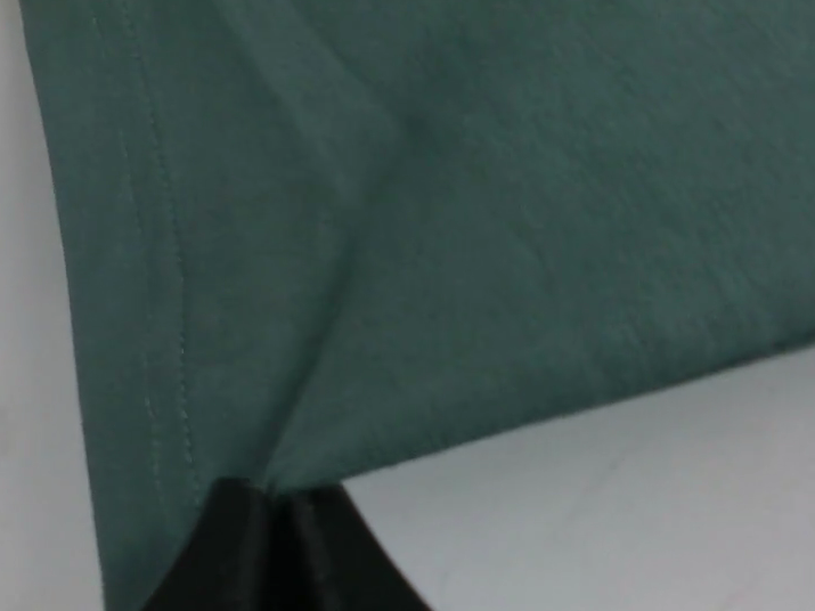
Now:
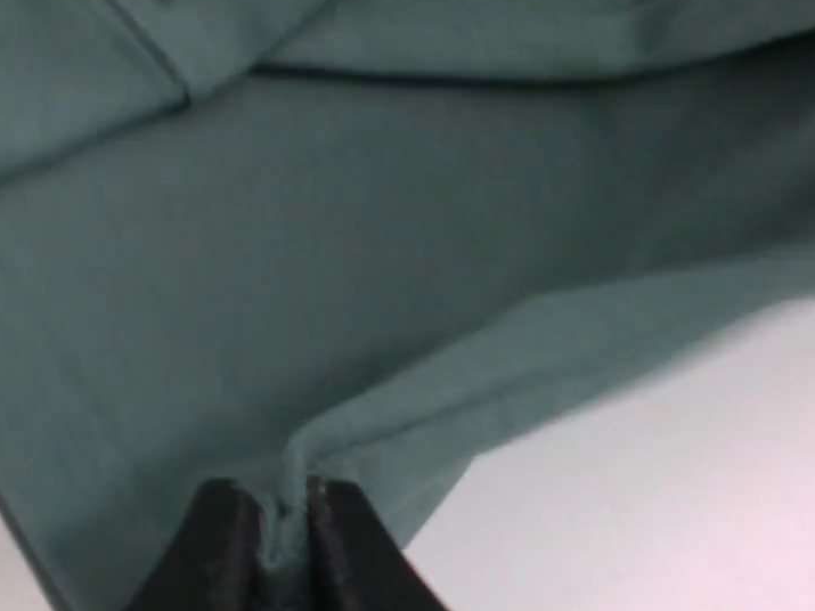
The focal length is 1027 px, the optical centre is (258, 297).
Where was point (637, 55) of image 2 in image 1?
out of view
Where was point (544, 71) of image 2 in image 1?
out of view
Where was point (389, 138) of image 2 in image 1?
out of view
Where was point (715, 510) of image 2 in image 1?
out of view
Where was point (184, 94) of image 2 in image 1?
out of view
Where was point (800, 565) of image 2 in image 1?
out of view
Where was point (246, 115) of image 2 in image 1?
out of view
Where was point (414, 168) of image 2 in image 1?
out of view
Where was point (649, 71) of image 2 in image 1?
out of view
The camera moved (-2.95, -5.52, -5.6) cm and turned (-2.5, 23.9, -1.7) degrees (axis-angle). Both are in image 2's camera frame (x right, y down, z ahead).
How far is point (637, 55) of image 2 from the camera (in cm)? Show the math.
Same point in image 1: out of view, so can't triangulate
Depth ≈ 22.9 cm
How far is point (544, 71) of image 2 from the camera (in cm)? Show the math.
Same point in image 1: out of view, so can't triangulate
Depth ≈ 23.0 cm
